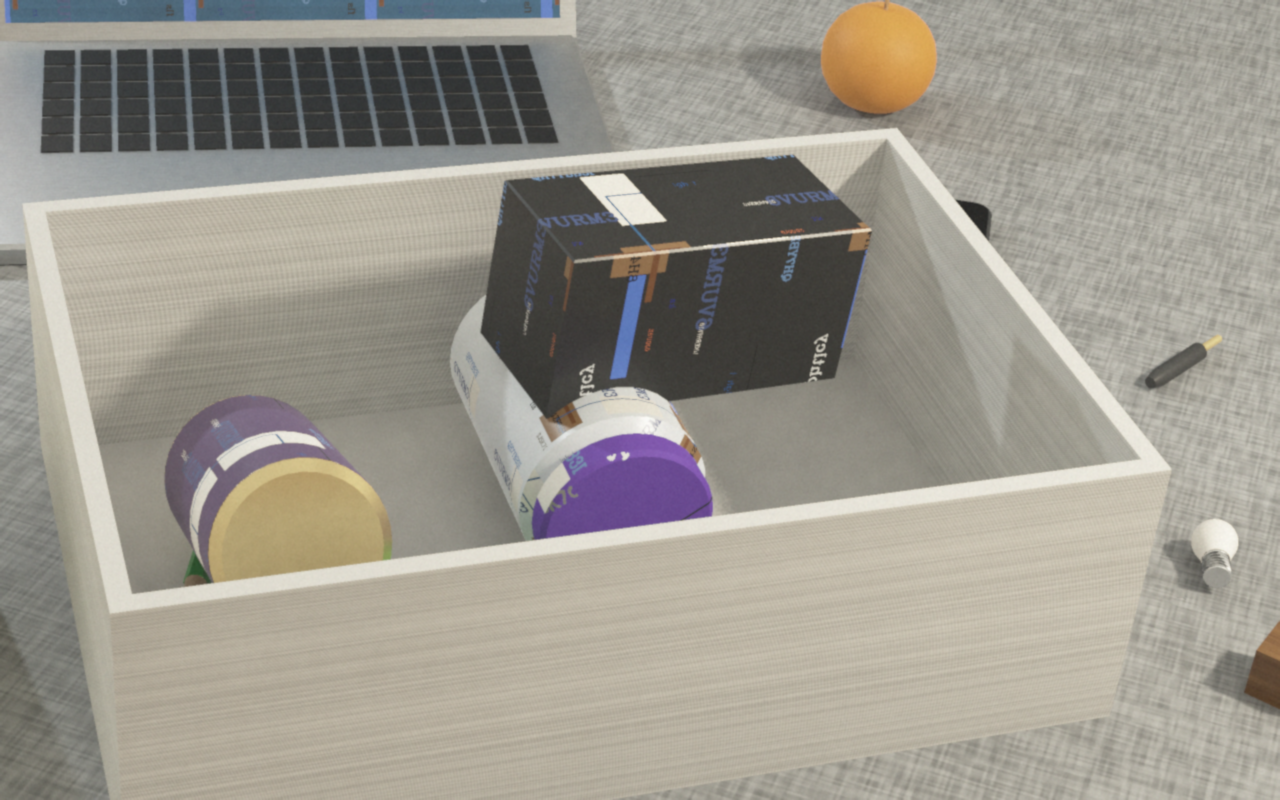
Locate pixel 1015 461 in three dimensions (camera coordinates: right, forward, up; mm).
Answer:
(152, 987, -25)

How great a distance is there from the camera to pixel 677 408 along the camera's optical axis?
109.5 centimetres

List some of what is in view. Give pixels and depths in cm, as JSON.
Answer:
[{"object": "box", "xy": [672, 280], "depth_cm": 92.9}, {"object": "laptop", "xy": [277, 93], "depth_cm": 128.9}]

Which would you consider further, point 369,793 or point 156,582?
point 156,582

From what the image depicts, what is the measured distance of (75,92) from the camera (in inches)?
50.17

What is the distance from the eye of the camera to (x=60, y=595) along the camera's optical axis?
3.153 ft

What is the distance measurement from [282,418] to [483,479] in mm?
136

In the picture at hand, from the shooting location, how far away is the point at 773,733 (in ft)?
2.944

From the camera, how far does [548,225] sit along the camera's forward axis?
92.0 cm

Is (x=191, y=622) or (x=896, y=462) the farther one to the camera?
(x=896, y=462)

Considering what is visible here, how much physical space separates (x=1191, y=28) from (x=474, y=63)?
449 millimetres

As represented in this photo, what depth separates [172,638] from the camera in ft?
2.576

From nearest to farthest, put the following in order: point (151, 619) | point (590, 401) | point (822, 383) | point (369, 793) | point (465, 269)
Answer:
1. point (151, 619)
2. point (369, 793)
3. point (590, 401)
4. point (465, 269)
5. point (822, 383)

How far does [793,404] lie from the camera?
1105 millimetres

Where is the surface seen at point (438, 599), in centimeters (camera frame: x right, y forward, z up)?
(-6.7, 81.0, -6.6)

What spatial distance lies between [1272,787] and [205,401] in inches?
18.36

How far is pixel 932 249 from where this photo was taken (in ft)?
3.416

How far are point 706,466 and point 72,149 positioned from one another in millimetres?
387
